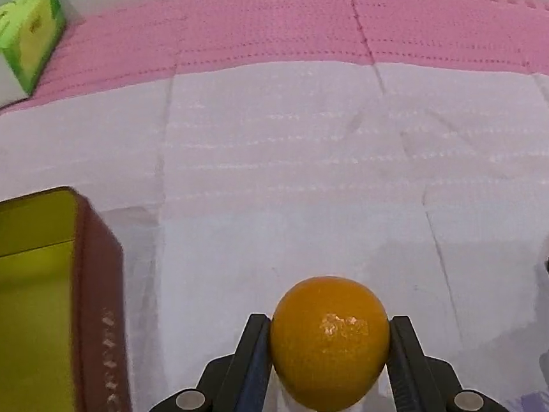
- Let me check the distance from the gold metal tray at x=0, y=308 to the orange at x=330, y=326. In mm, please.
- 206 mm
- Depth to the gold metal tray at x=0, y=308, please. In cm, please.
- 16.8 cm
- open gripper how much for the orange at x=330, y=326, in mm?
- 33 mm
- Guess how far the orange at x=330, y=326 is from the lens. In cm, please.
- 10.1 cm
